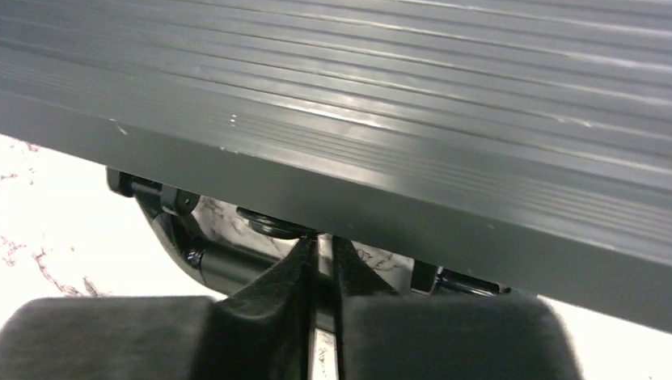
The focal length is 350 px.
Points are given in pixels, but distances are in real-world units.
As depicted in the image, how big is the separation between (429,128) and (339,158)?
16 millimetres

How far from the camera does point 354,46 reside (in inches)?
2.44

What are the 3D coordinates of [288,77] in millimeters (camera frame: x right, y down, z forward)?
(-9, -21, 65)

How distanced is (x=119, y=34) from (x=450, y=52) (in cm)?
6.8

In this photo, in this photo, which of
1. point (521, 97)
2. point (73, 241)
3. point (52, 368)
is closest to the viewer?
point (52, 368)

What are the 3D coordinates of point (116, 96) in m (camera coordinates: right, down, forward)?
(-0.046, -0.020, 0.073)

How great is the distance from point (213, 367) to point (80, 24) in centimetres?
8.1

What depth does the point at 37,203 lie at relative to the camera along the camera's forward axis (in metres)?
0.211

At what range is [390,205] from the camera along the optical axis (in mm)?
61

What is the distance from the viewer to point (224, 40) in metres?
0.068

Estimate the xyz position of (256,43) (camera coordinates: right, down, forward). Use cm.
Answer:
(-1.5, -2.8, 6.7)

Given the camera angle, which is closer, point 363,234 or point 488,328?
point 488,328

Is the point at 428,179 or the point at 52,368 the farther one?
the point at 428,179

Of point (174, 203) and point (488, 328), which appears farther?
point (174, 203)

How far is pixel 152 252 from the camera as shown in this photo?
0.617 feet

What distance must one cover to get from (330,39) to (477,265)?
48 millimetres

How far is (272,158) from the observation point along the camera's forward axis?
0.064 m

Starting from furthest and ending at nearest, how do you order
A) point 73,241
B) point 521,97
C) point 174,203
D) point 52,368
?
point 73,241
point 174,203
point 521,97
point 52,368

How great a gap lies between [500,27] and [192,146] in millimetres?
59

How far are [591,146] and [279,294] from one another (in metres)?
0.066

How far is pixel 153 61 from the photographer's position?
72 millimetres

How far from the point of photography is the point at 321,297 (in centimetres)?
14.0

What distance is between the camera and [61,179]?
0.677ft
